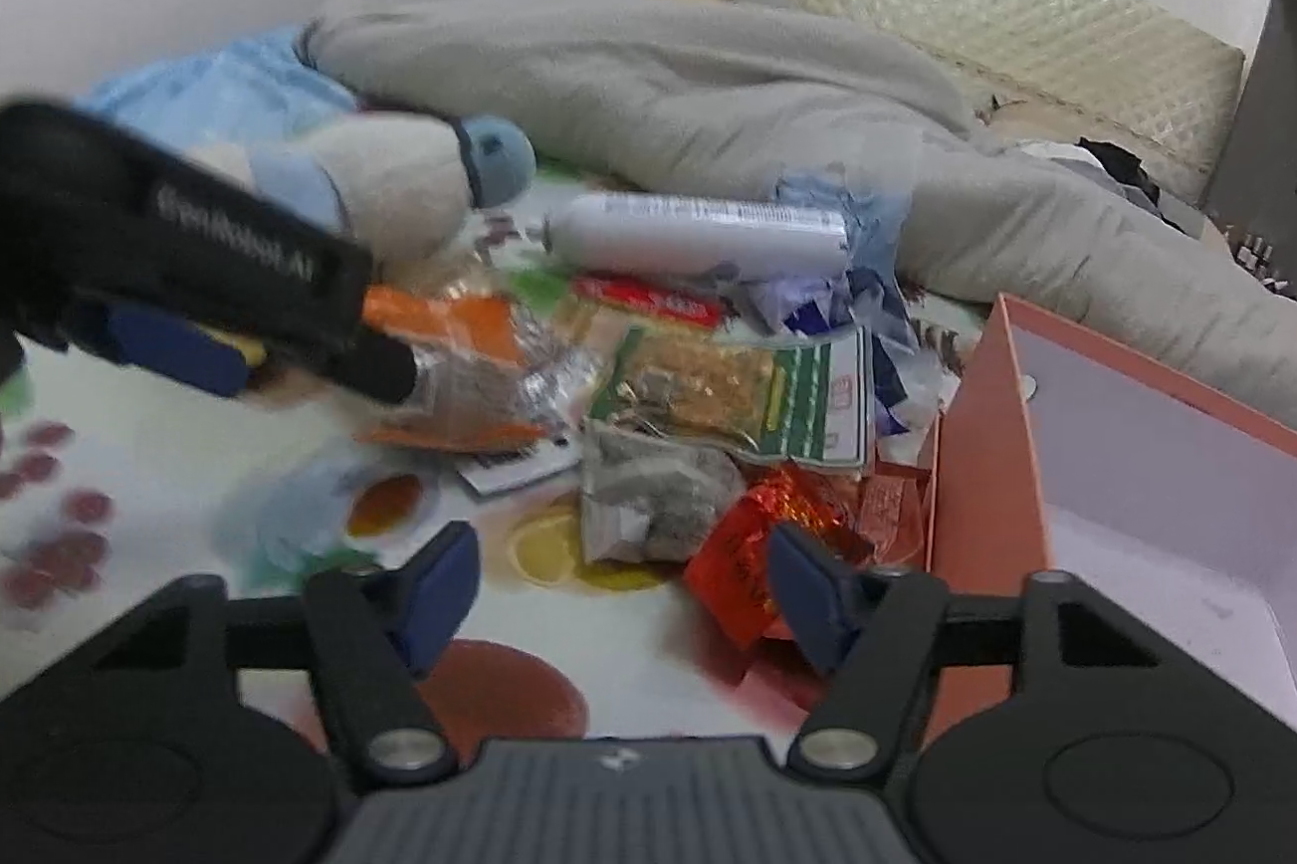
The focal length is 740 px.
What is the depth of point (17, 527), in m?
0.228
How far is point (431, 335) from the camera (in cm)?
33.9
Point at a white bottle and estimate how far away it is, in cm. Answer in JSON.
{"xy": [603, 231], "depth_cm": 51.9}
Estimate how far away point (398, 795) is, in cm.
5.0
